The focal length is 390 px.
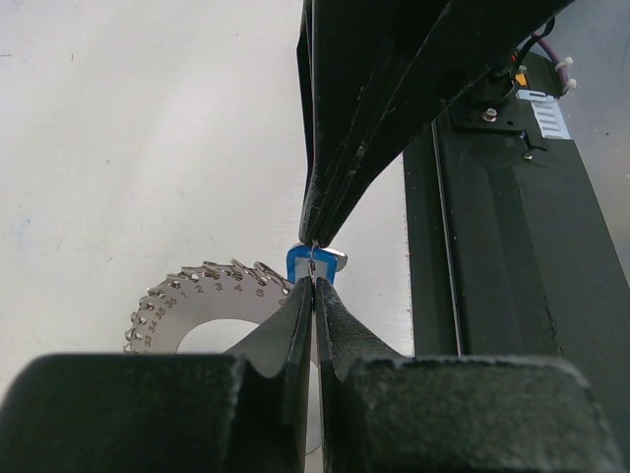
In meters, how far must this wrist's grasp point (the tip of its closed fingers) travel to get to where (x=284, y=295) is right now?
0.02

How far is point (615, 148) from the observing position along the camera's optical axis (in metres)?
0.37

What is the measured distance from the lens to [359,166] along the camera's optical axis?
0.12 metres

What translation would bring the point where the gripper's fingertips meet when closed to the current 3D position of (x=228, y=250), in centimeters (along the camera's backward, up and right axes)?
(-14.3, 1.1, -6.5)

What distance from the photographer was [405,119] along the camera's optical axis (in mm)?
103

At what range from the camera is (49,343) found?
25.2cm

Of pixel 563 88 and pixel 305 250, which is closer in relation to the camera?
pixel 305 250

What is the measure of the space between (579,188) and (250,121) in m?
0.30

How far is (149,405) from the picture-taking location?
31 millimetres

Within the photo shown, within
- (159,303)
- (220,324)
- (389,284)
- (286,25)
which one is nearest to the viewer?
(159,303)

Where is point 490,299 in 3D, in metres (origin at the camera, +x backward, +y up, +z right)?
(-0.282, -0.041, 0.127)

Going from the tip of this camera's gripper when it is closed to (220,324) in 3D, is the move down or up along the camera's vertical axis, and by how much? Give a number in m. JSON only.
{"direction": "down", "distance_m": 0.039}

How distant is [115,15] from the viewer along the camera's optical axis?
440mm

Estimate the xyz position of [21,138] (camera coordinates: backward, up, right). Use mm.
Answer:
(-340, 93, -263)

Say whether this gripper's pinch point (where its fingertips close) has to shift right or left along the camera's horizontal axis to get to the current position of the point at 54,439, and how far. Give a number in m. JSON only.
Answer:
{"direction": "left", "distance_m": 0.019}

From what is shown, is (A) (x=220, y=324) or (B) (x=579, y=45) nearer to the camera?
(A) (x=220, y=324)

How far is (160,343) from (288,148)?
8.46 inches

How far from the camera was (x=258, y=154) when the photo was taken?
0.34 metres

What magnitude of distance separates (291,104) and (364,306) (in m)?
0.21

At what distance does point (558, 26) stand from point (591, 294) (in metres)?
0.37

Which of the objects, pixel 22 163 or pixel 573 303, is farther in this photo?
pixel 22 163

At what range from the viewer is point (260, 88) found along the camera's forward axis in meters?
0.39

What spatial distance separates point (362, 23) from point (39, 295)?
0.29 meters

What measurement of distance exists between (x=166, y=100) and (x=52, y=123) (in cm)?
10.3

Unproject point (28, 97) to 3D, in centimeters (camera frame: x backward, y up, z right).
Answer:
(-36.7, 14.0, -27.8)

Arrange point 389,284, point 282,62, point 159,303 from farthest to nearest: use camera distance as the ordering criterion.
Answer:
point 282,62 → point 389,284 → point 159,303

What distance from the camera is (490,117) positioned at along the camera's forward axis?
0.37 meters
